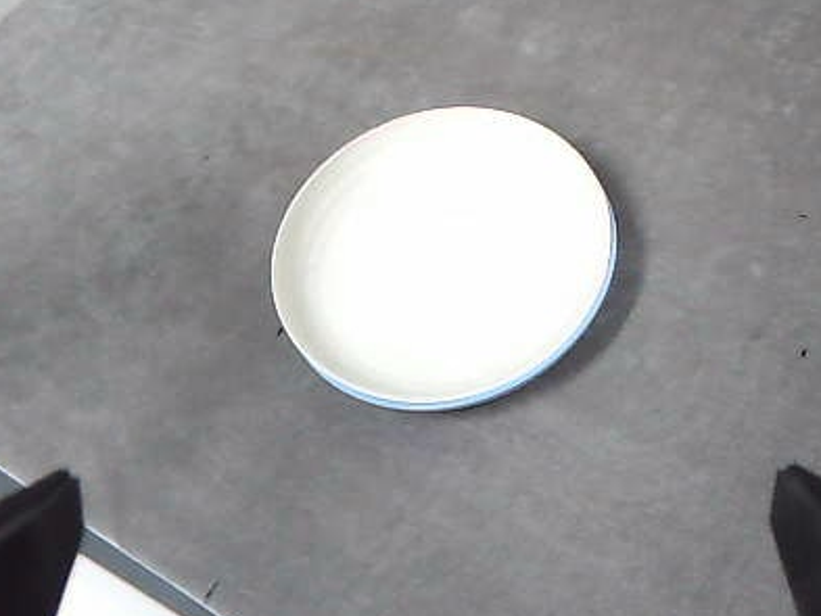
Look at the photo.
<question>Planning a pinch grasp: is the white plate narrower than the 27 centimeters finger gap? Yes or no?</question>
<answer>yes</answer>
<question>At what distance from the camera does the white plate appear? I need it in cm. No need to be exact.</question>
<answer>56</answer>
